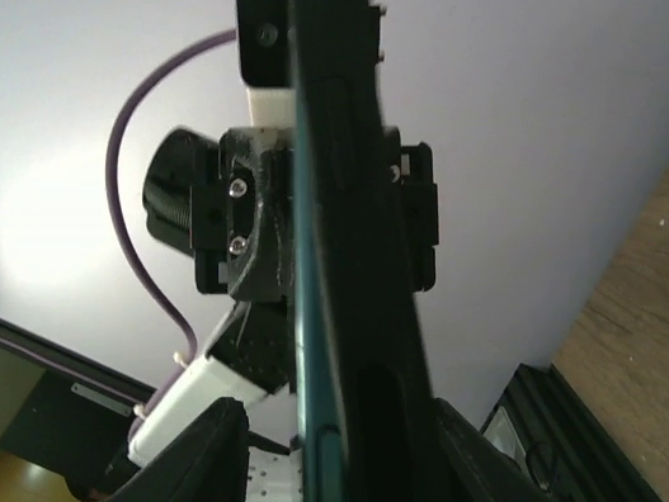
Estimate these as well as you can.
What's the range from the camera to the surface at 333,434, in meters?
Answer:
0.067 meters
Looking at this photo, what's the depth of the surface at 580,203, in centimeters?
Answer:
65.3 centimeters
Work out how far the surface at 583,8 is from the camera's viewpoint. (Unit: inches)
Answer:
23.6 inches
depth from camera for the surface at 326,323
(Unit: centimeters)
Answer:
6.6 centimeters
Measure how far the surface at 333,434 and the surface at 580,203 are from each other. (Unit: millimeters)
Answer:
675 millimeters
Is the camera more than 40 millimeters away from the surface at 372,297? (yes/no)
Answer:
yes
